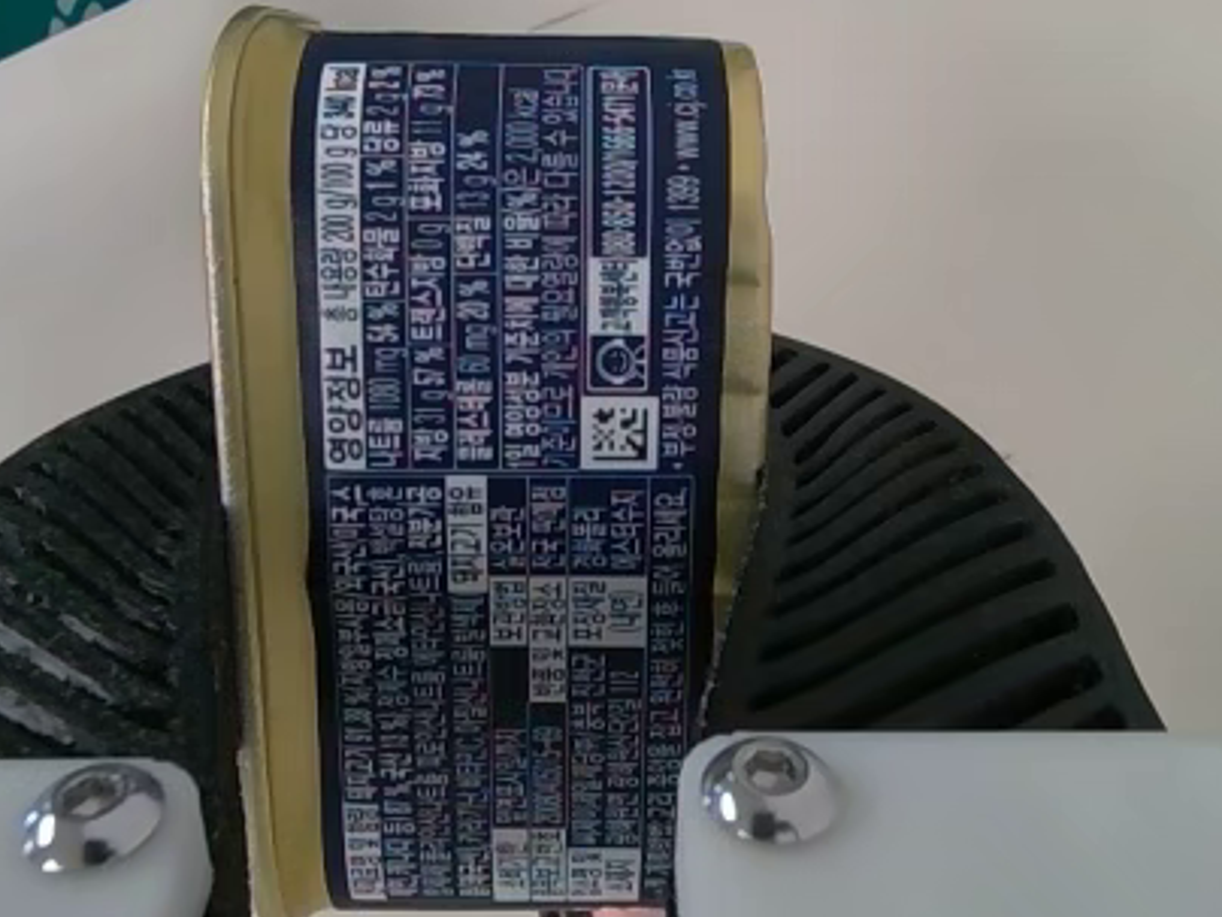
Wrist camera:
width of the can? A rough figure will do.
5 cm

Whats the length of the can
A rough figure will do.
8 cm

